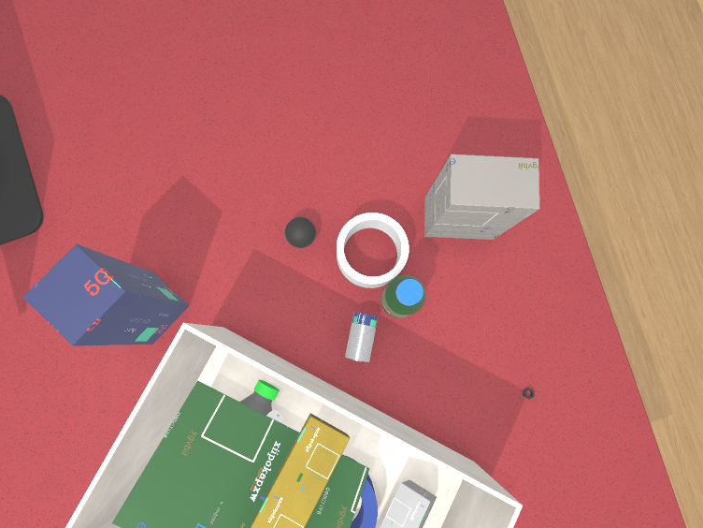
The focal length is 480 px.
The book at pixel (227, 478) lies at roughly 48.8 cm from the camera.
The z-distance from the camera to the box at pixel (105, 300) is 45.7 cm.
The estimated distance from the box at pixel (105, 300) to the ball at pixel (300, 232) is 25.5 cm.
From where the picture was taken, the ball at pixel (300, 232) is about 63.3 cm away.
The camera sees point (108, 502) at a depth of 52.8 cm.
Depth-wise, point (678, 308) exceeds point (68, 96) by 71.8 cm.
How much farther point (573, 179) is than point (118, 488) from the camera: 93.7 cm.
